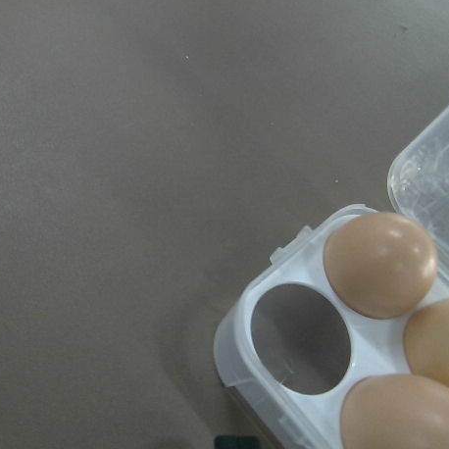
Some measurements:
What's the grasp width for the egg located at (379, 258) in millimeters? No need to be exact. 41
